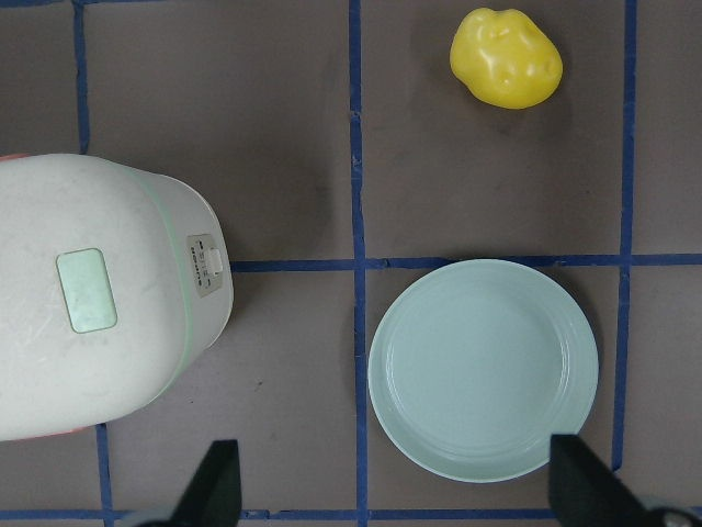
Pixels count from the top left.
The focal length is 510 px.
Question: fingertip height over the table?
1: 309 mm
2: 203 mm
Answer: 1: 309 mm

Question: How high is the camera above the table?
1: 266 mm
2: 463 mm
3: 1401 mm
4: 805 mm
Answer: 2: 463 mm

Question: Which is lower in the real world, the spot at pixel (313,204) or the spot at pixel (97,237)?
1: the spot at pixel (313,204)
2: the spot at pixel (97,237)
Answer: 1: the spot at pixel (313,204)

